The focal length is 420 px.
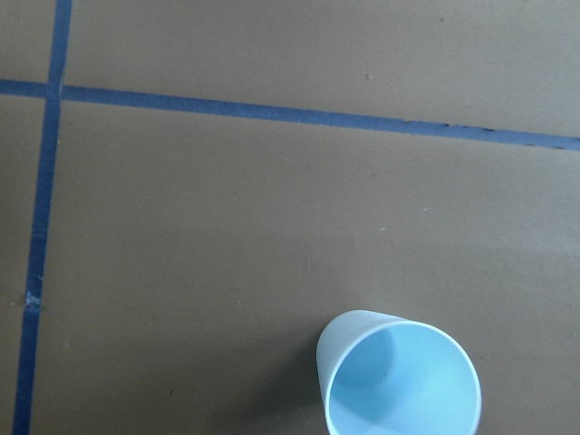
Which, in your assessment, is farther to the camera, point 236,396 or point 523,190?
point 523,190

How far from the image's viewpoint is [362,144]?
295mm

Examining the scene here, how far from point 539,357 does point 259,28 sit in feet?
1.005

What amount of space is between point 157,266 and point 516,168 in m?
0.263

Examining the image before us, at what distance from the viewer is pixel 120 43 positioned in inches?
10.98

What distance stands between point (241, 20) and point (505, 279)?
26.0 centimetres

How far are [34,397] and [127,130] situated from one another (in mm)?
178

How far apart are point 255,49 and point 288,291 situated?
6.58 inches

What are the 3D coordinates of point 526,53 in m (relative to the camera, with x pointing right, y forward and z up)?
(0.177, 0.314, 0.125)

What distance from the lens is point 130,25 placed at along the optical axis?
0.920ft

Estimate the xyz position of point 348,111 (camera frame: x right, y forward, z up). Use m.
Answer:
(0.041, 0.295, 0.076)

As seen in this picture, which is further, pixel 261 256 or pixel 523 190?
pixel 523 190

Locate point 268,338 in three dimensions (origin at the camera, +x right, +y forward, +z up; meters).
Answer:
(-0.014, 0.281, -0.079)

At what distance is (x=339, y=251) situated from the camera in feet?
0.949

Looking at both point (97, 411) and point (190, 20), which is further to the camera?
point (190, 20)

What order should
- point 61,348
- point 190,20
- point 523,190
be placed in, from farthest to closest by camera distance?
point 523,190
point 190,20
point 61,348

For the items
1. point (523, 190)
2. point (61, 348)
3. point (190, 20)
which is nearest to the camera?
point (61, 348)

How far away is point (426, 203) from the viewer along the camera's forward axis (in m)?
0.298

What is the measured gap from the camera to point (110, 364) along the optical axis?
267 mm

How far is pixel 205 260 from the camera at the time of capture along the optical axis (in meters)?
0.278

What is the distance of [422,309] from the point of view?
11.58 inches

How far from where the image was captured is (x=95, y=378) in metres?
0.266

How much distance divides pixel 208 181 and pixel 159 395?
142mm
